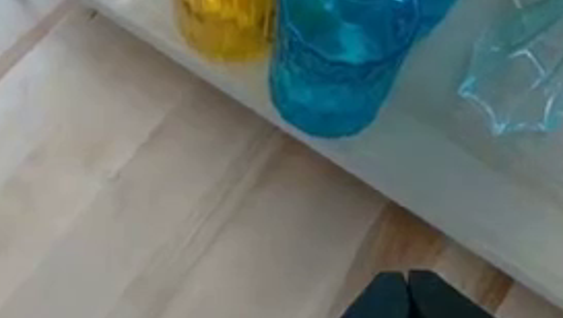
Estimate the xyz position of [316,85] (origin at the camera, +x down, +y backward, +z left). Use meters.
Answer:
(-0.033, -0.306, -0.017)

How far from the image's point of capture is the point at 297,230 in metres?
0.384

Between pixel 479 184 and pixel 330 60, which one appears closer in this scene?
pixel 330 60

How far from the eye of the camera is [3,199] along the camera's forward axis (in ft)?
1.247

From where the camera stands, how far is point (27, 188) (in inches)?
15.07

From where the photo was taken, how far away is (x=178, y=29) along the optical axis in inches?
14.50

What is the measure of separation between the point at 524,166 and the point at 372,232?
9.4cm

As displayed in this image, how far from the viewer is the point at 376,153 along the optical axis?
35.5 centimetres

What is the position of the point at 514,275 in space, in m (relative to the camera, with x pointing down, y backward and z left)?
(0.062, -0.342, -0.124)

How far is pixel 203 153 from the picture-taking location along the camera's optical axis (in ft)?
1.301

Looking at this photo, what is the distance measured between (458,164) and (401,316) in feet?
0.932

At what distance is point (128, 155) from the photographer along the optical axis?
1.290 ft

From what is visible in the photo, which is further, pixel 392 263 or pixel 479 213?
pixel 392 263

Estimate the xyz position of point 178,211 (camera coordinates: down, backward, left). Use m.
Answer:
(0.030, -0.384, 0.057)

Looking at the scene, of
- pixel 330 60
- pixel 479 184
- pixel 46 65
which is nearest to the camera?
pixel 330 60

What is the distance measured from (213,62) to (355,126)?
0.084 meters

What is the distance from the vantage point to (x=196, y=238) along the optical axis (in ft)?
1.242

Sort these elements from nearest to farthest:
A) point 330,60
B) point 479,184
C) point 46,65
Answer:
point 330,60 → point 479,184 → point 46,65

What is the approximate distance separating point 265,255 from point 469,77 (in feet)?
0.502

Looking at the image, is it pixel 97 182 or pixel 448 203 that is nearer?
pixel 448 203

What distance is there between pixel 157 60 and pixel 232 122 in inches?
2.34

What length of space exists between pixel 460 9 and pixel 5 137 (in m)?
0.271

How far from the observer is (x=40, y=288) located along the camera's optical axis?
1.195 ft
